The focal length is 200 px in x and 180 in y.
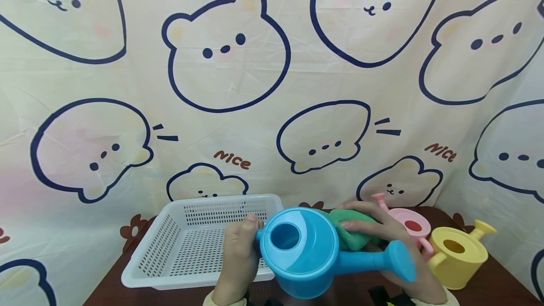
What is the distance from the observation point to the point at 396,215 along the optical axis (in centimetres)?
52.6

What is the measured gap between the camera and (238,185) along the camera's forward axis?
63.7 centimetres

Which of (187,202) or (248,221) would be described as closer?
(248,221)

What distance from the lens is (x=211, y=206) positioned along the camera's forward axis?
62.7 centimetres

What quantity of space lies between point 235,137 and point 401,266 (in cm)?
44.7

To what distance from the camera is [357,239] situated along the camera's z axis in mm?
253

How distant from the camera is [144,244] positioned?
1.547 feet

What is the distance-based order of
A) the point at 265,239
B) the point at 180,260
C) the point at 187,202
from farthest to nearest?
1. the point at 187,202
2. the point at 180,260
3. the point at 265,239

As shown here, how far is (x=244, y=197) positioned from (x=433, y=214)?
0.616 meters

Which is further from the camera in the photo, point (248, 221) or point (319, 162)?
point (319, 162)

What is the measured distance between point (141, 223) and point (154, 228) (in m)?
0.177

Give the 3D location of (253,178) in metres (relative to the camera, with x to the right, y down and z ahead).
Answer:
(-0.072, 0.086, 0.622)

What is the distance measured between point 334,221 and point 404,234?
3.56 inches

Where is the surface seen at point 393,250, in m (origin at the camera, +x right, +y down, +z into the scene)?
(0.123, 0.114, 0.214)

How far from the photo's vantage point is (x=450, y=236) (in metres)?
0.454

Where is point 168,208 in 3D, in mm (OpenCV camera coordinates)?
(-306, 173, 571)

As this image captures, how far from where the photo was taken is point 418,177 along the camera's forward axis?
0.634 metres

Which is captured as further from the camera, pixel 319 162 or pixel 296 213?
pixel 319 162

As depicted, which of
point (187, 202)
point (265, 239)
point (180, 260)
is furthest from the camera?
point (187, 202)

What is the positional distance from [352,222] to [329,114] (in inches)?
13.12

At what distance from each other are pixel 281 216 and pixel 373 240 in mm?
135

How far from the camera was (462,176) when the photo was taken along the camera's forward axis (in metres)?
0.601

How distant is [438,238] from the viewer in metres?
0.454
